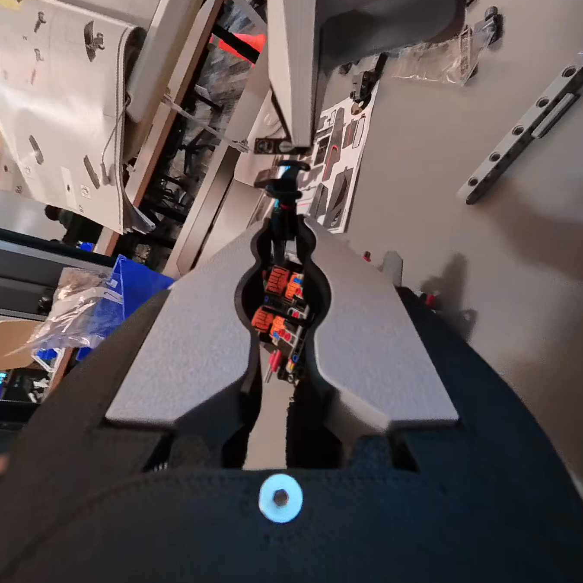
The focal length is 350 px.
### Estimate how far from the lens the open instruction booklet at (57, 93) is. In mm, please. Digits only.
347

### I'd like the distance from the camera to the sticker sheet at (340, 165). In mm, please. Digits only.
311

### How far is the long grey beam at (528, 129) from me, looking through this camera? In mm, please. Digits only.
176

### How much further from the camera does point (90, 132) appear to be than point (502, 348)? In mm, please. Digits only.
182

### Does point (237, 390) appear closer to the camera than point (372, 18) in this picture? True or false?
true

### Has point (164, 421) got more than 30 millimeters of space between it and the camera? True or false?
true

### I'd like the distance from the camera to point (103, 351). In mm, please. Digits only.
77

### Work out how far point (163, 261) is from the camera's viewpoint. In mm, please. Digits only.
3902

